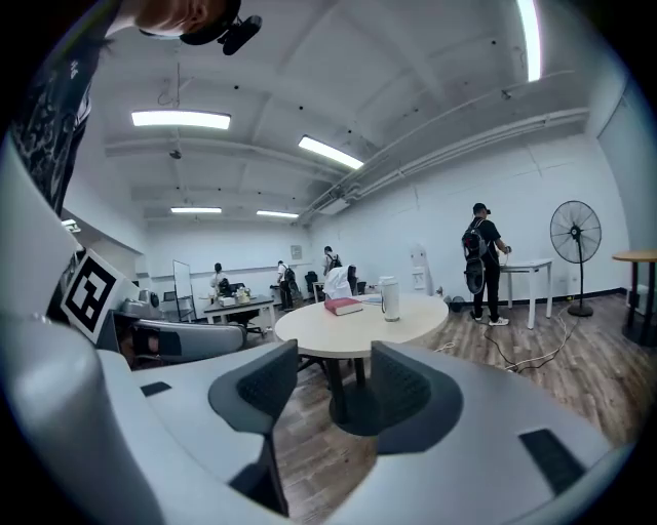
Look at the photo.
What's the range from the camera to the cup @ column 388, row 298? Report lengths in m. Its depth is about 0.65 m.
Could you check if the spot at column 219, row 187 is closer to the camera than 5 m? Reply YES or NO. YES
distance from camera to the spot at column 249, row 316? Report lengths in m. Somewhere near 2.41 m.
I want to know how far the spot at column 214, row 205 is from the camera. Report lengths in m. It's roughly 3.74 m from the lens.
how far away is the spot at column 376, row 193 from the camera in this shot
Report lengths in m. Looks like 3.89 m.
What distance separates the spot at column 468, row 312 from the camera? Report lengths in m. It's 2.11 m away.
